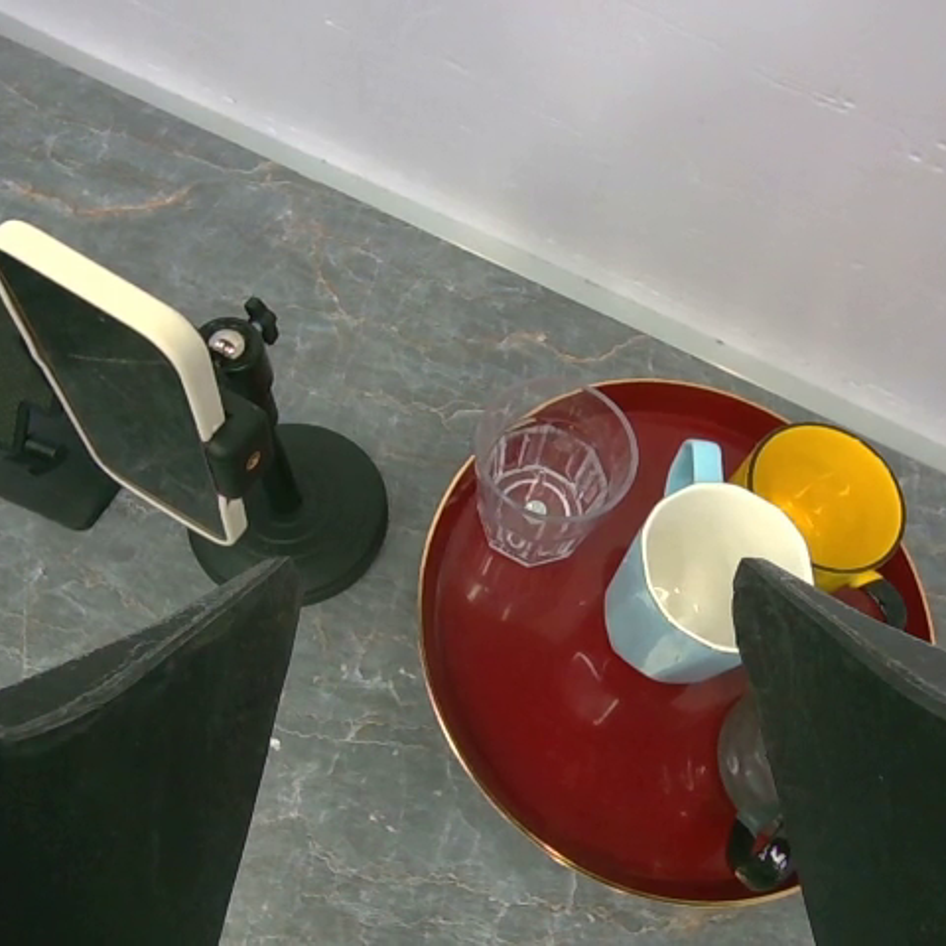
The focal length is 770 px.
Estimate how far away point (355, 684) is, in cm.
41.5
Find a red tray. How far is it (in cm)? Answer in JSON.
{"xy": [548, 732], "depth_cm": 41.6}
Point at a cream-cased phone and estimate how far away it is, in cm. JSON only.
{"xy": [117, 377], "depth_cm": 25.2}
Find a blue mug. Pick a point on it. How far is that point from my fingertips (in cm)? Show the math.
Where the fingertips would meet: at (515, 582), depth ~ 14.9 cm
Blue mug: at (696, 580), depth ~ 42.3 cm
Ahead = object depth - fingertip depth = 42.3 - 14.9 = 27.4 cm
Right of the fingertips ~ 9.6 cm
Down from the fingertips ~ 3.8 cm
Straight-line distance = sqrt(ahead**2 + right**2 + down**2) = sqrt(27.4**2 + 9.6**2 + 3.8**2) = 29.3 cm
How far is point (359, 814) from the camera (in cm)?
38.7
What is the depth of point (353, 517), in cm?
44.1
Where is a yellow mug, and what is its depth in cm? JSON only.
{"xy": [824, 503], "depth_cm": 44.8}
